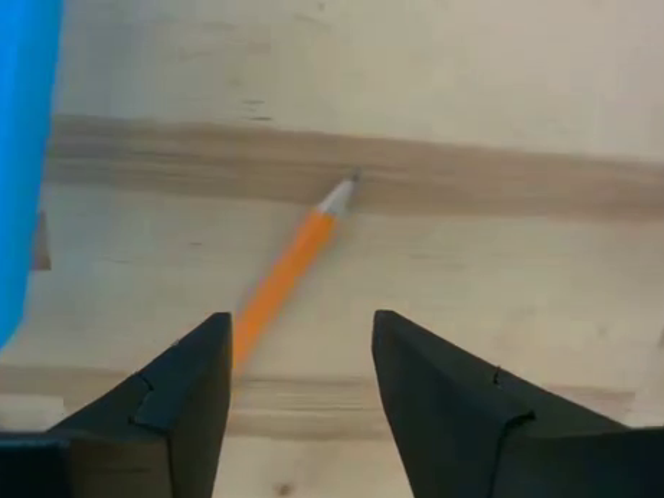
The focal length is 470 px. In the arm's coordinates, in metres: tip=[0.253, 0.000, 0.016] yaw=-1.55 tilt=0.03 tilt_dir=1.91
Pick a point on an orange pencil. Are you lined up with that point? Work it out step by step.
Orange pencil: pixel (290, 269)
Going straight down, the gripper lands at: (307, 287)
Gap right in the picture ≈ -0.005 m
Gap up in the picture ≈ 0.005 m
Picture right, in the arm's axes = (cos(yaw), sin(yaw)) = (cos(-1.55), sin(-1.55)) = (0.021, -1.000)
Picture up, in the arm's axes = (-sin(yaw), cos(yaw)) = (1.000, 0.021)
Move = gap right × picture right + gap up × picture up = -0.005 × (0.021, -1.000) + 0.005 × (1.000, 0.021) = (0.005, 0.005) m
Goal = tip + move = (0.253, 0.000) + (0.005, 0.005) = (0.258, 0.005) m
Distance to move = √(0.005² + 0.005²) = 0.007 m
Lined up (within 0.02 m)? 0.007 < 0.02, so yes
